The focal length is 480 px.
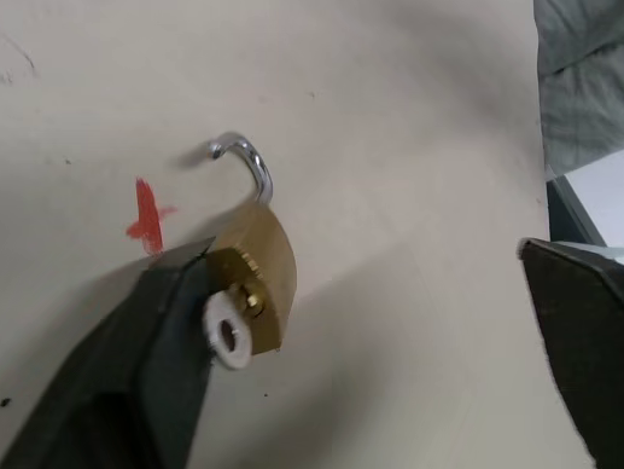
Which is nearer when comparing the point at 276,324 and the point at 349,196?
the point at 276,324

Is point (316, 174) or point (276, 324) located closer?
point (276, 324)

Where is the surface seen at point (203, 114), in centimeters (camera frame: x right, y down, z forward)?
(-2.6, -2.9, 11.3)

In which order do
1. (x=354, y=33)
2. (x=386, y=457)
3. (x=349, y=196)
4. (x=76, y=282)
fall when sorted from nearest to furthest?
(x=76, y=282) → (x=386, y=457) → (x=349, y=196) → (x=354, y=33)

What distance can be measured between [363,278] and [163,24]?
0.082m

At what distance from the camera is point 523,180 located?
23.1 cm

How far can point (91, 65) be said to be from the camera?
0.325 feet

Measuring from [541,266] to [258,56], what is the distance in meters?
0.093

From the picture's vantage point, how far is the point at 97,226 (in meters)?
0.088

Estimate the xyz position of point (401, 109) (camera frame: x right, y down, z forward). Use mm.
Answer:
(33, -47, 176)

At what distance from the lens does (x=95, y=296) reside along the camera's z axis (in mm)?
83

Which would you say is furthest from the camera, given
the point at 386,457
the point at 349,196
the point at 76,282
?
the point at 349,196

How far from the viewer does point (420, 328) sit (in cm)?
13.5

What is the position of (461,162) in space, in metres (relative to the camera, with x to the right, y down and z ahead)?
(0.061, -0.029, 0.192)

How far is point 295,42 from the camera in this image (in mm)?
148

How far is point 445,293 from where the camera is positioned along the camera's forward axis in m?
0.150

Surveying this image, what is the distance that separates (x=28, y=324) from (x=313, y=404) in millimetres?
57

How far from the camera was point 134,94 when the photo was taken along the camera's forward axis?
0.339 ft

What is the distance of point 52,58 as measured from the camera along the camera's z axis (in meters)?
0.094

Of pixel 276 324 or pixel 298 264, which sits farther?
pixel 298 264

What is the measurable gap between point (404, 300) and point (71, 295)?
0.285ft

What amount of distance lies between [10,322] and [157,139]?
0.047 meters

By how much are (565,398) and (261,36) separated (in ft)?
0.391
